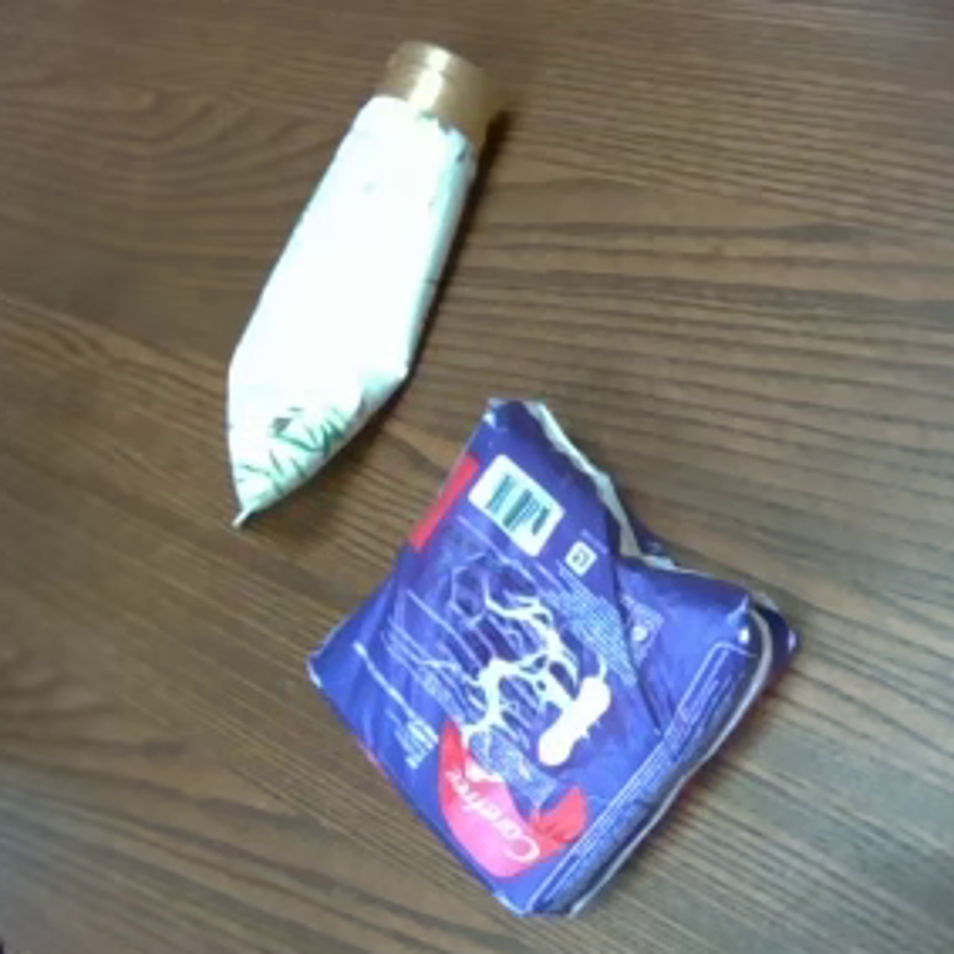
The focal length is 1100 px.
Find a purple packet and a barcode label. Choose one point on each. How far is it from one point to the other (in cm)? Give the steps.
Purple packet: pixel (541, 672), depth ~ 34.4 cm
Barcode label: pixel (514, 500), depth ~ 35.9 cm
Offset across the image ~ 5.6 cm
Depth offset = 35.9 - 34.4 = 1.5 cm
Distance = sqrt(offset across the image**2 + depth offset**2) = sqrt(5.6**2 + 1.5**2) = 5.8 cm
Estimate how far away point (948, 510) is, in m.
0.36
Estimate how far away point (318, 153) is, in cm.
50.3
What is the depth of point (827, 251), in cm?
39.3
